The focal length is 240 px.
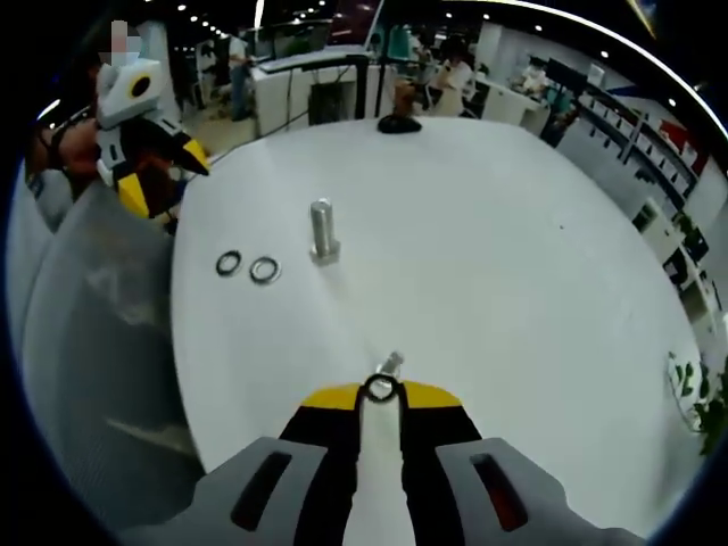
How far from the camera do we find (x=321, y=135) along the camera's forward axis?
0.441 meters

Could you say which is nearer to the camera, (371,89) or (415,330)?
(415,330)

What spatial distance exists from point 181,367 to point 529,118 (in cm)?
372.8

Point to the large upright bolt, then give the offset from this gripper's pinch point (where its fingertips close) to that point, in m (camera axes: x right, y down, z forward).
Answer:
(324, 232), offset (-0.048, -0.105, 0.095)

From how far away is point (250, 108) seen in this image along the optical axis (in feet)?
8.849

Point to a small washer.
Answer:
[379,388]

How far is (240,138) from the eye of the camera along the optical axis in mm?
2261

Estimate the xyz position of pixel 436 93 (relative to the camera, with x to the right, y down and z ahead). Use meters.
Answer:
(0.551, -1.595, 1.583)

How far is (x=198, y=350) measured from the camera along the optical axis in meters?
0.181

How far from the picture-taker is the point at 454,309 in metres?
0.228

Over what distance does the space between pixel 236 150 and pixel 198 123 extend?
470.7cm

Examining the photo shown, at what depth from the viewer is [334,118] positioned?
6.673 ft

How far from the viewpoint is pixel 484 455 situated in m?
0.049

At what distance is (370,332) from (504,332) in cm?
13.7

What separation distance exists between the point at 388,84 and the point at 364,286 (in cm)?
227.4

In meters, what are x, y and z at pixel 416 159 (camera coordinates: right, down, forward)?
(0.081, -0.217, 0.398)

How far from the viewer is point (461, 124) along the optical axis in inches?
22.79

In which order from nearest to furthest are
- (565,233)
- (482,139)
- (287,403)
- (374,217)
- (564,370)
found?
1. (287,403)
2. (564,370)
3. (374,217)
4. (565,233)
5. (482,139)

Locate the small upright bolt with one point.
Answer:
[391, 364]

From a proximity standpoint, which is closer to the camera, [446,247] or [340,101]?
[446,247]
